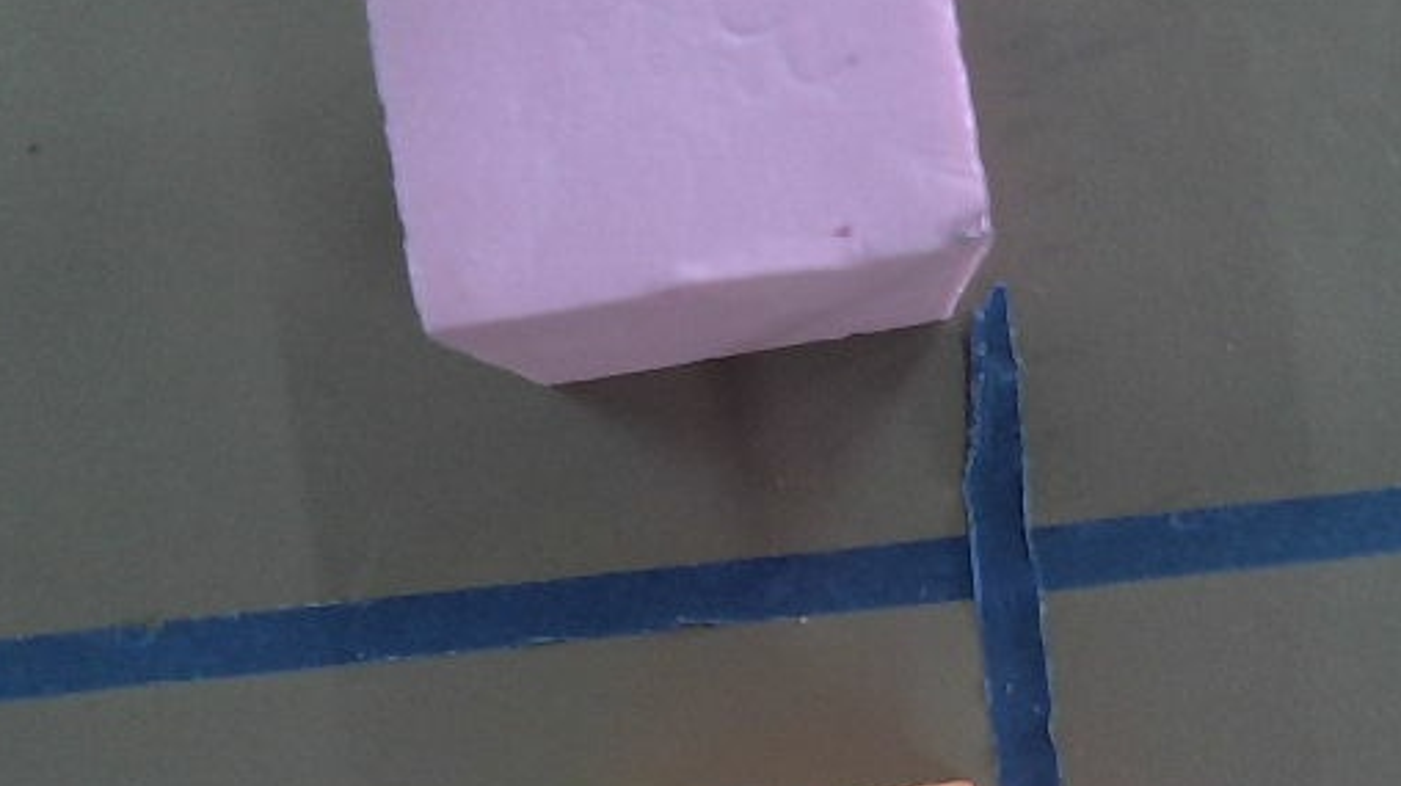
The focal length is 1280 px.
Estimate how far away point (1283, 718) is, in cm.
19.0
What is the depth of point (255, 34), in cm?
19.8
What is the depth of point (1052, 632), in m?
0.192
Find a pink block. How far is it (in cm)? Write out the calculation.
Location: (674, 73)
Endpoints: (388, 127), (954, 36)
Size in pixels = √((954 − 388)² + (127 − 36)²) = 573 px
Physical size ≈ 6.1 cm
Depth = focal length × physical size / size in pixels = 1280 × 6.1 / 573 = 13.6 cm
